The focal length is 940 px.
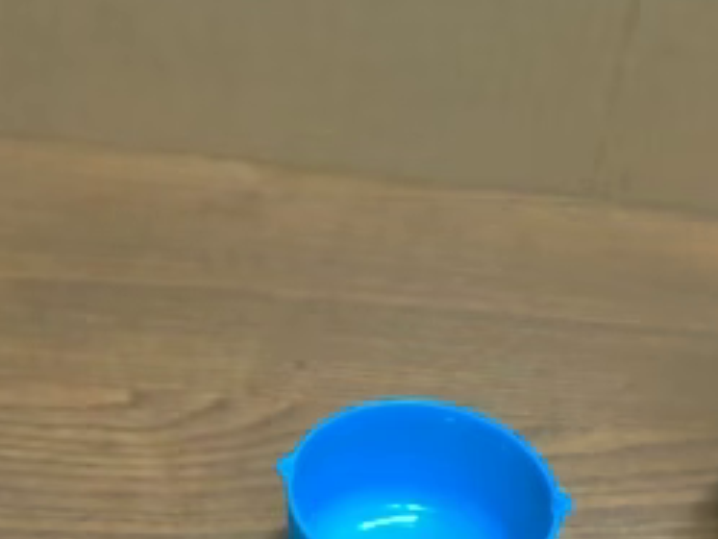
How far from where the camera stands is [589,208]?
1.995 feet

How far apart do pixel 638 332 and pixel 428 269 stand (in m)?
0.118

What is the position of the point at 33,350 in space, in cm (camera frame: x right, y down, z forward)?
(-13.8, 3.5, 41.7)

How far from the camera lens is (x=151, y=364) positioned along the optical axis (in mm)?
417

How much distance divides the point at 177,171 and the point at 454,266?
7.34 inches

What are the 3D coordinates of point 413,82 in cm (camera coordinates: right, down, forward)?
(3.6, -11.7, 58.9)

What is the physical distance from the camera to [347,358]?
0.432 metres

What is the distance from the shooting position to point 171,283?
0.476 m

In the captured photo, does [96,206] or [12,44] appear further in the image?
[12,44]

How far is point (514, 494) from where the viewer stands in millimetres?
316

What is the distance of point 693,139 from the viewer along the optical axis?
1.988 ft

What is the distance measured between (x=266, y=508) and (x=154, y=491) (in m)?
0.041

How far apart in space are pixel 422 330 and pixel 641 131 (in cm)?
24.3

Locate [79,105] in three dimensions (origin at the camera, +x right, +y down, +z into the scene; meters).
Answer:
(-0.169, -0.101, 0.598)

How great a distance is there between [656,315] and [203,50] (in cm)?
31.0

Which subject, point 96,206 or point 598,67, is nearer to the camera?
point 96,206

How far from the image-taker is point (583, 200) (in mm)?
621

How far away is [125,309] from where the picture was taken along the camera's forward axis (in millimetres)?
451

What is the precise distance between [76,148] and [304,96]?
0.474ft

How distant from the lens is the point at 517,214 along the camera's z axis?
58.8 cm
